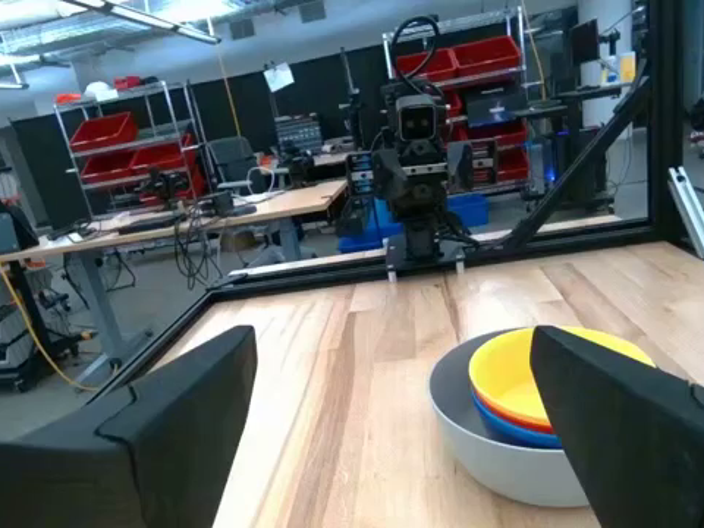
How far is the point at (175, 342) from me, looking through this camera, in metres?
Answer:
The depth is 0.676 m.
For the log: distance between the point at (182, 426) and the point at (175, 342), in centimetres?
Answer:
Straight line: 65.3 cm.
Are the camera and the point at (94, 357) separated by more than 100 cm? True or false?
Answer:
True
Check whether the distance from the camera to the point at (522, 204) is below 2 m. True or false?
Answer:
False
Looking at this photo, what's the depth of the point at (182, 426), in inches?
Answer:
It's 2.7 in away.
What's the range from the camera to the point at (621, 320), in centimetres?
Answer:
That's 52.0 cm.
